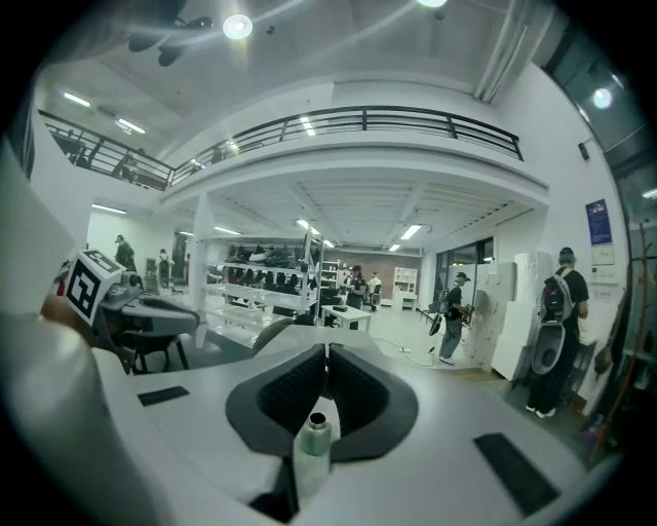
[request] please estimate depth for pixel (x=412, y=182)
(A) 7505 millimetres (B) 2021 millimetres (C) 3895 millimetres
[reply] (B) 2021 millimetres
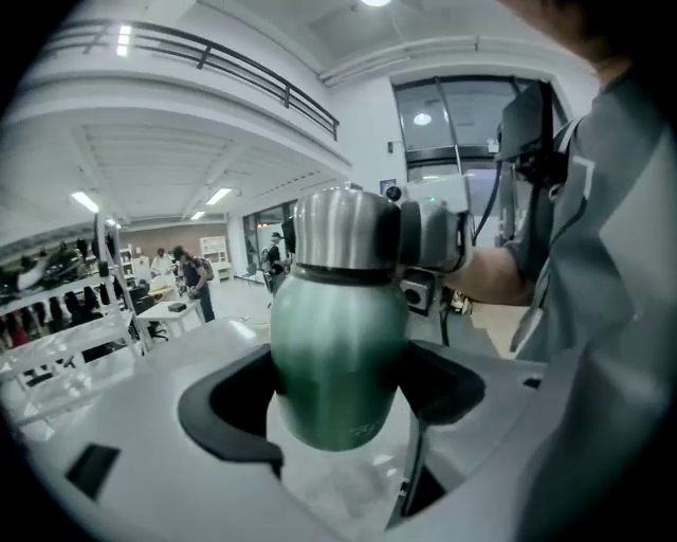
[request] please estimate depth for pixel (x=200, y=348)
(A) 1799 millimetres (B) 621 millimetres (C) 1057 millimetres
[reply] (B) 621 millimetres
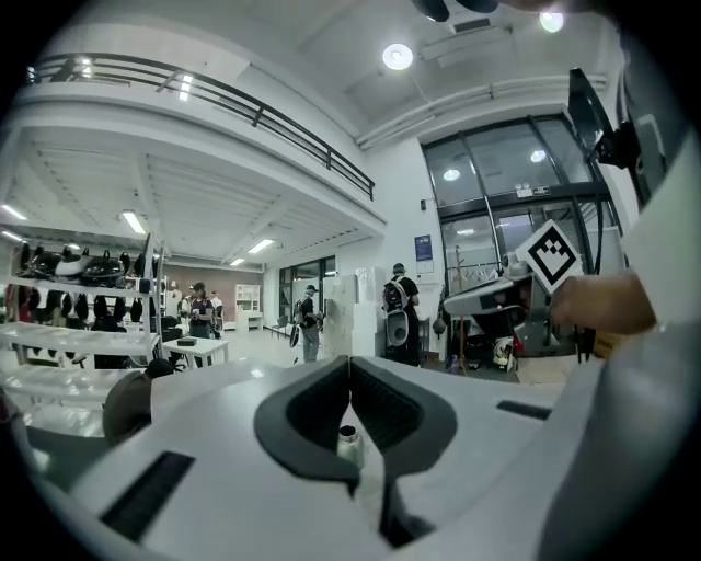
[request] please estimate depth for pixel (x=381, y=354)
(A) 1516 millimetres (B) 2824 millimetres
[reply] (B) 2824 millimetres
